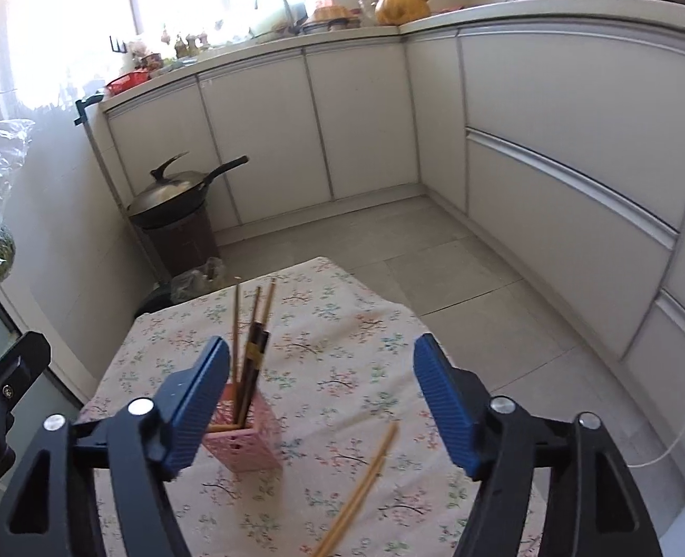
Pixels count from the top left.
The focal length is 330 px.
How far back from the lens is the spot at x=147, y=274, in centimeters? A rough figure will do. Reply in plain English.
Along the camera's viewing axis, the spot at x=147, y=274 is 110 centimetres out.

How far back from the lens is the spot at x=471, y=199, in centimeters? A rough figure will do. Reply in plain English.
Along the camera's viewing axis, the spot at x=471, y=199 is 102 centimetres out.

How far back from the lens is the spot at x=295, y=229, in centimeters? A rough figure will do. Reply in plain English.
Along the camera's viewing axis, the spot at x=295, y=229 is 138 centimetres out.

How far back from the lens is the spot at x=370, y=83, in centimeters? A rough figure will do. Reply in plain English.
Along the camera's viewing axis, the spot at x=370, y=83 is 109 centimetres out.

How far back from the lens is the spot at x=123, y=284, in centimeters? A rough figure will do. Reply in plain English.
Along the camera's viewing axis, the spot at x=123, y=284 is 91 centimetres out.

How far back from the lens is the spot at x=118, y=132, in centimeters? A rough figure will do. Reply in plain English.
Along the camera's viewing axis, the spot at x=118, y=132 is 93 centimetres out.

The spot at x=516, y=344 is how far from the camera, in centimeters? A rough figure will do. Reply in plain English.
The spot at x=516, y=344 sits 73 centimetres from the camera.

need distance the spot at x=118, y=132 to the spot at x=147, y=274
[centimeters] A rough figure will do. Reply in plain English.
The real-world distance between the spot at x=118, y=132 and the spot at x=147, y=274 is approximately 58 centimetres.

